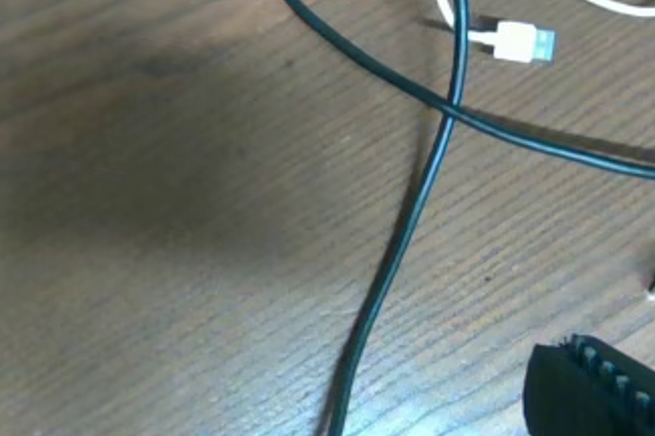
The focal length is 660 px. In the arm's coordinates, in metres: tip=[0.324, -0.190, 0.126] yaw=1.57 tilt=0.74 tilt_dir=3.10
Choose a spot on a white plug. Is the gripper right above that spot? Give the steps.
White plug: at (525, 41)
Going straight down, the gripper lands at: (239, 350)
Error right in the image ≈ 0.105 m
Error up in the image ≈ 0.112 m
Image right, in the arm's axes = (cos(yaw), sin(yaw)) = (cos(1.57), sin(1.57)) = (0.001, 1.000)
Image up, in the arm's axes = (-sin(yaw), cos(yaw)) = (-1.000, 0.001)
Move = error right * image right + error up * image up = 0.105 * (0.001, 1.000) + 0.112 * (-1.000, 0.001) = (-0.112, 0.105) m
New position = tip + move = (0.324, -0.190) + (-0.112, 0.105) = (0.212, -0.085) m
Length of the move = sqrt((-0.112)^2 + 0.105^2) = 0.154 m
Lined up (within 0.02 m)? 0.154 >= 0.02, so no
